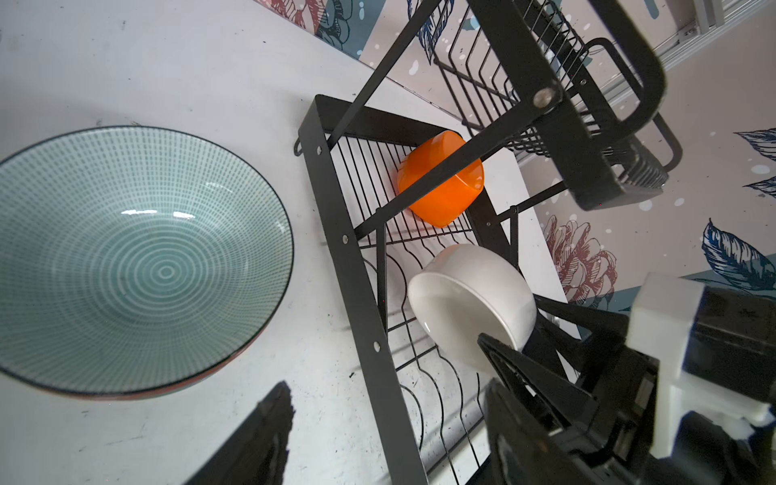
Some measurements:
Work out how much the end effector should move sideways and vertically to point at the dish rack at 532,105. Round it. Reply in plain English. Translate 3 in right and 3 in up.
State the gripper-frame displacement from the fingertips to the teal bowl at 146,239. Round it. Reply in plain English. 5 in left, 1 in up and 3 in forward.
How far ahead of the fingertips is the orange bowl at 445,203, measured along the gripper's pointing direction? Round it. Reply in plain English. Roughly 11 in.
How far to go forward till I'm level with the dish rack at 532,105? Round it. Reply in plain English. Close to 3 in.
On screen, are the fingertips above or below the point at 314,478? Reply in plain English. In the picture, the fingertips are above the point at 314,478.
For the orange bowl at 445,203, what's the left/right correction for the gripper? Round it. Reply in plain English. It's 3 in right.
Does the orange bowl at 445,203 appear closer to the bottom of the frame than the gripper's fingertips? No.
